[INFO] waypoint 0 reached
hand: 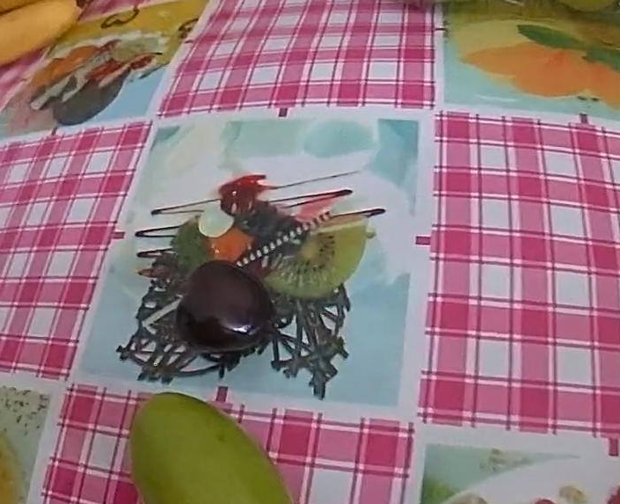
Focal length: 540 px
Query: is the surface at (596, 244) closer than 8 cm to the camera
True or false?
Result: false
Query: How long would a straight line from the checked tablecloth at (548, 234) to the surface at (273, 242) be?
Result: about 9.7 cm
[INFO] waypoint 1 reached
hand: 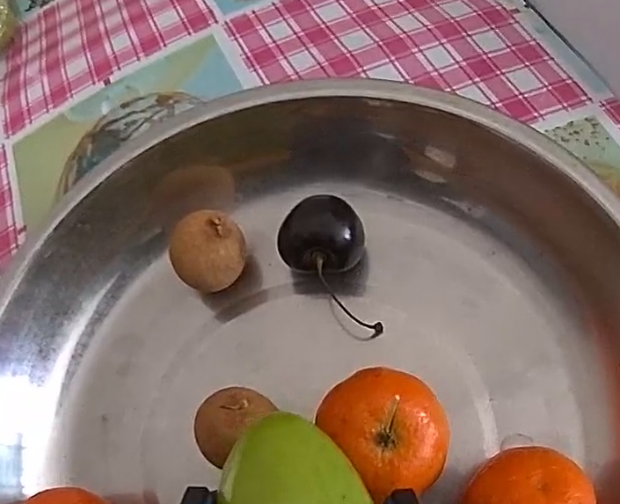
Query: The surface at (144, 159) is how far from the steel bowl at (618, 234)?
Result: about 15.3 cm
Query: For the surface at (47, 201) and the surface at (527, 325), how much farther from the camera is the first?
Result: about 6.1 cm
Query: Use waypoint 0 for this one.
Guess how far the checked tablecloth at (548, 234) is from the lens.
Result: about 17.5 cm
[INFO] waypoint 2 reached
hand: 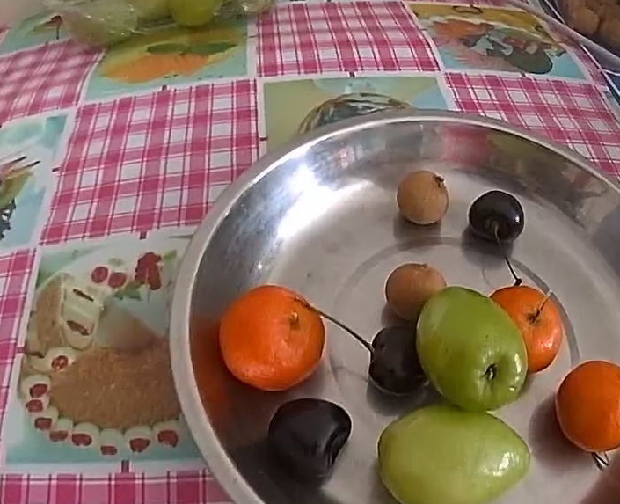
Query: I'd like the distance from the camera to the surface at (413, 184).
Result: about 25.6 cm
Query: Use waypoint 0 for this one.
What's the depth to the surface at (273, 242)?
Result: about 19.3 cm
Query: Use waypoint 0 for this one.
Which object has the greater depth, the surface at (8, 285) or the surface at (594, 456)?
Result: the surface at (8, 285)
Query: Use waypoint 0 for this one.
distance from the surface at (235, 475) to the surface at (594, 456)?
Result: about 10.3 cm
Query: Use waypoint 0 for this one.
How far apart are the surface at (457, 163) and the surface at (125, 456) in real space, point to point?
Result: about 15.8 cm
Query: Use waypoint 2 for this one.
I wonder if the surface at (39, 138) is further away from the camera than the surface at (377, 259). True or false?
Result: true
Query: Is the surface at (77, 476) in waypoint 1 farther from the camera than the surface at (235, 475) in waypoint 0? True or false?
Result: true
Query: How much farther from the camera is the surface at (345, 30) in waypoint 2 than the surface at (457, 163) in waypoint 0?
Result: 19.1 cm
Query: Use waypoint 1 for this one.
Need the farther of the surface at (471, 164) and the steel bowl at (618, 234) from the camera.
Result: the surface at (471, 164)
